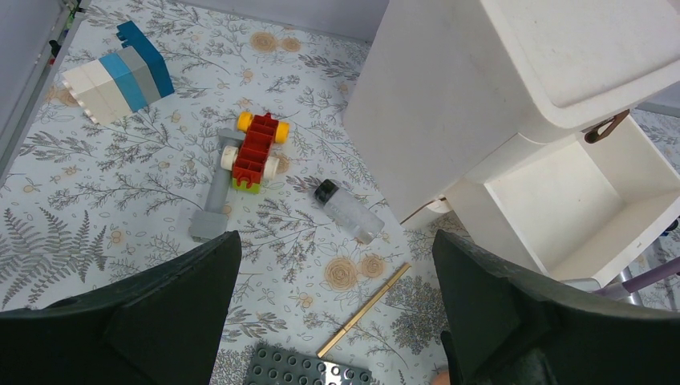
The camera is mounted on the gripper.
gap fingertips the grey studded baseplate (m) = 0.27
